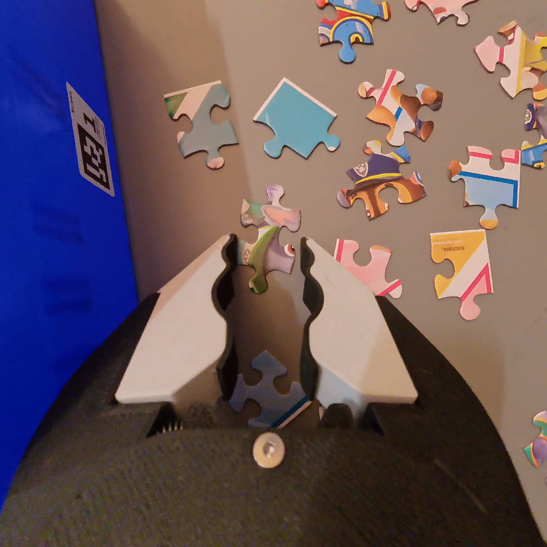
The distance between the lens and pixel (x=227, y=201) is 154 millimetres.
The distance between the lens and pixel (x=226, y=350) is 74 millimetres.
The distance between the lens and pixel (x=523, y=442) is 156 millimetres.
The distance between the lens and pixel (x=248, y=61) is 157 millimetres.
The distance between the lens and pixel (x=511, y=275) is 160 millimetres.
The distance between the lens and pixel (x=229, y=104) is 155 millimetres.
